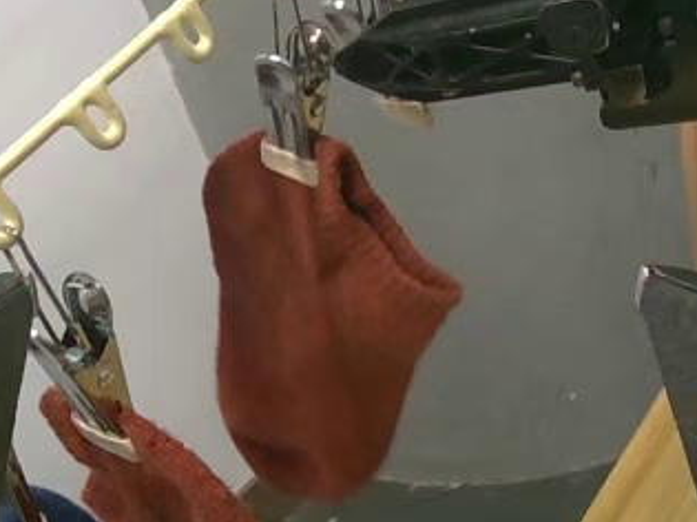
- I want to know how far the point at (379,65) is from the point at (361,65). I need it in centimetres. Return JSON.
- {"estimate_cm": 0.6}
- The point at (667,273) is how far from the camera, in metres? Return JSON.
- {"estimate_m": 0.105}
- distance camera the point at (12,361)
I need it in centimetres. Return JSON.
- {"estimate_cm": 9.3}
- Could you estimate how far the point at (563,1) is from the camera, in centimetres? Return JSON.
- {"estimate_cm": 17.5}
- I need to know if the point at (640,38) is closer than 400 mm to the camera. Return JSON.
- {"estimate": true}
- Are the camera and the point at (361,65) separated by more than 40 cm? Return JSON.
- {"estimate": false}
